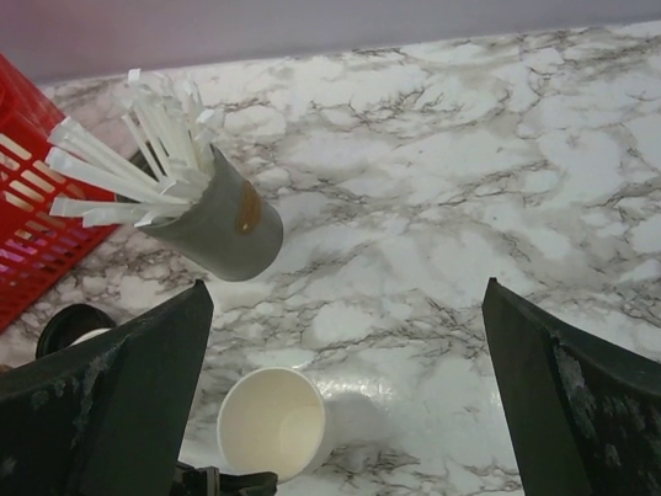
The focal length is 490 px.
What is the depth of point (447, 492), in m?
0.43
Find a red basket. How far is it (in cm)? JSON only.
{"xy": [21, 249], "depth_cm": 54.6}
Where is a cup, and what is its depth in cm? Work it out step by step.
Pixel: (272, 421)
Endpoints: (219, 446), (323, 405)
Apparent size = √((323 - 219)² + (446 - 405)²) = 112 px
Real size ≈ 10.0 cm
Distance = focal length × real size / apparent size = 490 × 10.0 / 112 = 43.8 cm
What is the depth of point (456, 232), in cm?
52.1
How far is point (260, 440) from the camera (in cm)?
42.5
